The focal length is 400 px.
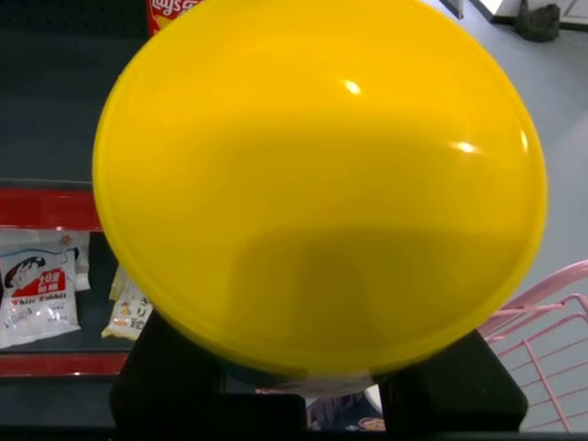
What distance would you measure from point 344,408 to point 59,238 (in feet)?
1.918

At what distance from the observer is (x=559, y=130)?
7.618 feet

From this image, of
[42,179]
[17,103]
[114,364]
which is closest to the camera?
[42,179]

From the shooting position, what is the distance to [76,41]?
0.513m

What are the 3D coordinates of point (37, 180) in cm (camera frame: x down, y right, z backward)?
(-3.5, -23.0, -34.2)

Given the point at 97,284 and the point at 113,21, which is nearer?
the point at 113,21

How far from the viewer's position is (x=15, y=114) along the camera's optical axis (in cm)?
39.8

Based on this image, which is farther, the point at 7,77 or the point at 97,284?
the point at 97,284

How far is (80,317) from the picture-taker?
67.2cm

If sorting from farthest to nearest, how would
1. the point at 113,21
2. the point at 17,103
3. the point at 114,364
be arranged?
1. the point at 114,364
2. the point at 113,21
3. the point at 17,103

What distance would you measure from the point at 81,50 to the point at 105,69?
0.186 feet

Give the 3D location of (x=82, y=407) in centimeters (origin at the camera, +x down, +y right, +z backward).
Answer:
(44.5, -50.4, -91.6)

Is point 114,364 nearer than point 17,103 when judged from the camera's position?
No

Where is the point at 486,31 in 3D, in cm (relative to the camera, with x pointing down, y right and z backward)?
(-132.3, 133.5, -295.6)

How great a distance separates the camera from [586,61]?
2953mm

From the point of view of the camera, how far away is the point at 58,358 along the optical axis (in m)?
0.638

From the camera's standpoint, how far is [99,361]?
25.73 inches

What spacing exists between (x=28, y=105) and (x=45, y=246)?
0.370 m

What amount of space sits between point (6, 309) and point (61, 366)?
134mm

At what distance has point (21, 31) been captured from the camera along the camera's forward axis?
50.7 cm

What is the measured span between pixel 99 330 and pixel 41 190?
1.346 ft

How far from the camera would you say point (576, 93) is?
2631mm

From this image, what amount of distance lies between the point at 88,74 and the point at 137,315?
39.9 centimetres
